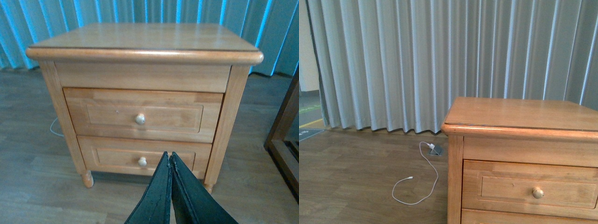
Q: By how much, and which way, is the pale round knob at pixel column 140, row 118 off to the side of the gripper?
A: left: 3.2 centimetres
Q: How far must the arm move sideways so the gripper is aligned with the nightstand at pixel column 145, row 51?
A: left: 1.8 centimetres
Q: Ignoring left-right and up-down, how far ahead of the fingers along the tool axis is the nightstand at pixel column 145, row 51?
A: 30.1 centimetres
Q: Approach-axis distance from fingertips to the pale round knob at pixel column 140, row 118, please.
A: 30.9 centimetres
